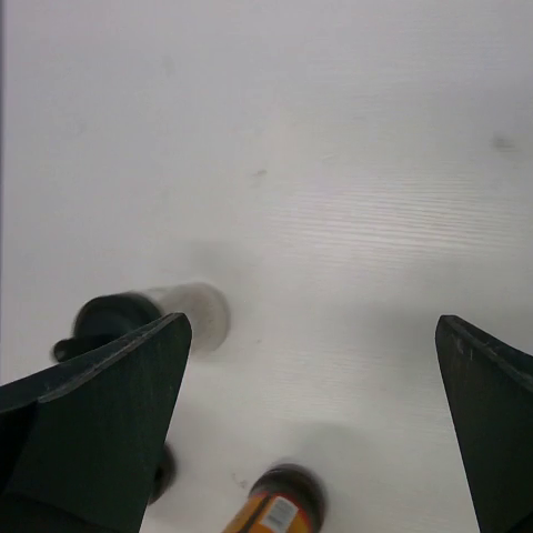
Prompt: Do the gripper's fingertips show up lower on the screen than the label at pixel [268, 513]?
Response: no

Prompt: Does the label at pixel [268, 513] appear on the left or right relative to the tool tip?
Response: left

